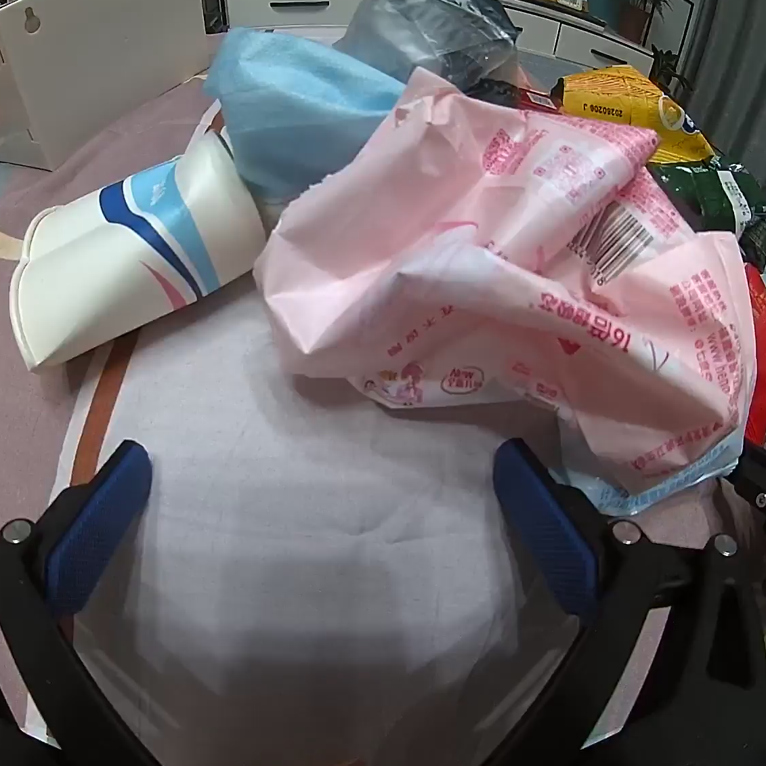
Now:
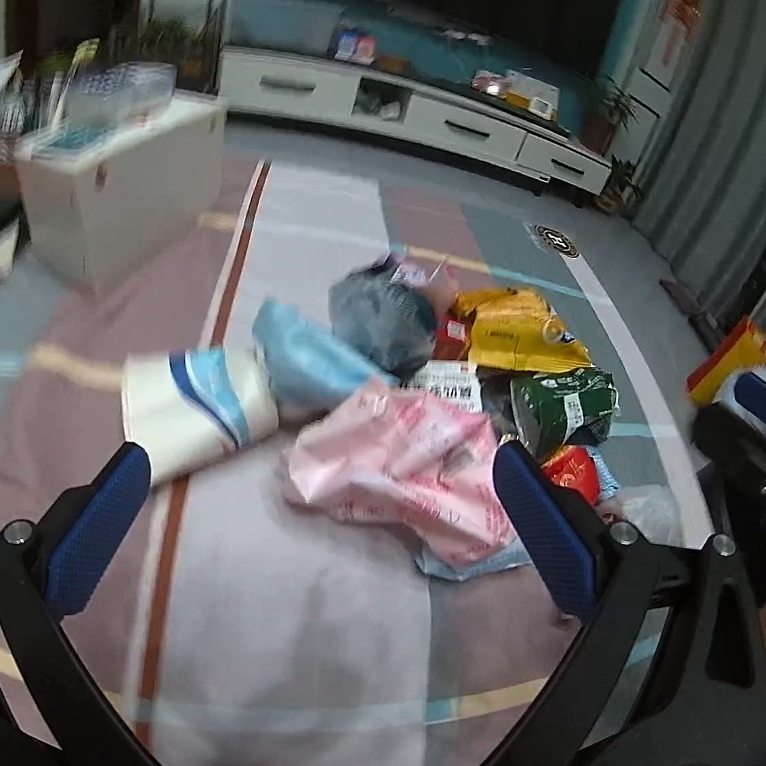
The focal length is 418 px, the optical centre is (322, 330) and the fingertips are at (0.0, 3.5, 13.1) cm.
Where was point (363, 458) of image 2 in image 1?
[424, 243]
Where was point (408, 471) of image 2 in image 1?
[531, 248]
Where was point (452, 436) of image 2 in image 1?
[609, 165]
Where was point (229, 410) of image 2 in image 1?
[168, 218]
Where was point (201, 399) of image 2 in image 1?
[134, 222]
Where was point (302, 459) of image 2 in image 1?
[290, 268]
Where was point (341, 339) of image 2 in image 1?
[352, 57]
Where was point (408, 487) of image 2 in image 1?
[540, 280]
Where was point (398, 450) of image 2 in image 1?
[499, 214]
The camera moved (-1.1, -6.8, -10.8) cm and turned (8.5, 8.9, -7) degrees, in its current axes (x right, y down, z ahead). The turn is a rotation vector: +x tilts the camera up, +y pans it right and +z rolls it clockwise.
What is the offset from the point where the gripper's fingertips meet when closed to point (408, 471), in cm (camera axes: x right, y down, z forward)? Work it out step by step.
In image 1: (531, 248)
Lens distortion: too large to triangulate
Estimated depth ≈ 19.0 cm
Right of the camera ≈ 4.1 cm
Down from the camera ≈ 6.8 cm
Offset = (right, down, depth) − fingertips = (4.1, 6.8, 19.0) − (0.0, 3.5, 13.1) = (4.1, 3.3, 5.9) cm
If I closed now, would that point be between the fingertips? no
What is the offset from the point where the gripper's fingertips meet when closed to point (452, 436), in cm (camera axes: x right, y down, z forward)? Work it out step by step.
In image 1: (609, 165)
Lens distortion: too large to triangulate
Estimated depth ≈ 19.4 cm
Right of the camera ≈ 6.4 cm
Down from the camera ≈ 5.2 cm
Offset = (right, down, depth) − fingertips = (6.4, 5.2, 19.4) − (0.0, 3.5, 13.1) = (6.4, 1.7, 6.3) cm
If I closed now, would that point be between the fingertips? no
